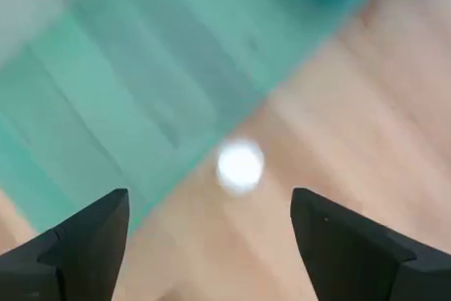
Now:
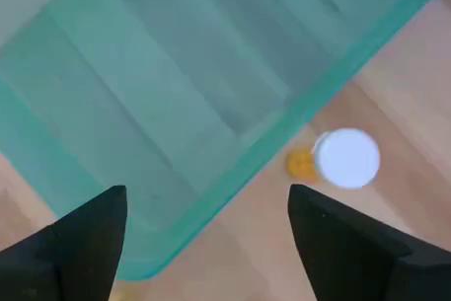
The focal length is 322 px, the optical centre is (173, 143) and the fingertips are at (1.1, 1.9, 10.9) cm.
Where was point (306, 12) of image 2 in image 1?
[233, 47]
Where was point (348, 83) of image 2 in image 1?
[264, 106]
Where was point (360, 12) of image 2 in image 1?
[275, 48]
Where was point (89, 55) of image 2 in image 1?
[61, 83]
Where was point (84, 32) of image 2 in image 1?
[58, 64]
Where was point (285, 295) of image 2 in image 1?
[205, 285]
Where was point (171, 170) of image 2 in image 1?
[121, 176]
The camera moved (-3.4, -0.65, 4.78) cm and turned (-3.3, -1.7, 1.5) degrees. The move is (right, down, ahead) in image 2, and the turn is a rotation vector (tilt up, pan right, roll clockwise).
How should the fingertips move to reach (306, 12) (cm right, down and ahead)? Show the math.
In image 1: (233, 47)
Lens distortion: small
With the camera's turn undone = (233, 47) rotated by (3.3, 1.7, -1.5) degrees = (241, 24)
Disparity in x = 241 - 306 = -65 px
Pixels from centre = 241 - 173 = 68 px
Depth = (focal length * move right - pixels from centre * move ahead) / disparity = (322 * (-3.4) - 68 * 4.78) / (-65) = (-1094.8 - 325.04) / (-65) = -1419.84 / (-65) = 21.8 cm
Right of the camera: about 9.1 cm
Down from the camera: about -9.0 cm
From the fingertips = (right, down, depth) - fingertips = (9.1, -9.0, 21.8) - (1.1, 1.9, 10.9) = (8.0, -10.9, 10.9) cm
Would the fingertips close on that exact spot? no
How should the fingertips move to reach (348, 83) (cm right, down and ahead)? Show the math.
In image 1: (264, 106)
Lens distortion: small
With the camera's turn undone = (264, 106) rotated by (3.3, 1.7, -1.5) degrees = (274, 84)
Disparity in x = 274 - 348 = -74 px
Pixels from centre = 274 - 173 = 101 px
Depth = (focal length * move right - pixels from centre * move ahead) / disparity = (322 * (-3.4) - 101 * 4.78) / (-74) = (-1094.8 - 482.78) / (-74) = -1577.58 / (-74) = 21.3 cm
Right of the camera = (x - centre x) * depth / focal length = (348 - 173) * 21.3 / 322 = 11.6 cm
Down from the camera = (y - centre y) * depth / focal length = (83 - 143) * 21.3 / 322 = -4.0 cm
From the fingertips = (right, down, depth) - fingertips = (11.6, -4.0, 21.3) - (1.1, 1.9, 10.9) = (10.5, -5.9, 10.4) cm
Would the fingertips close on that exact spot? no
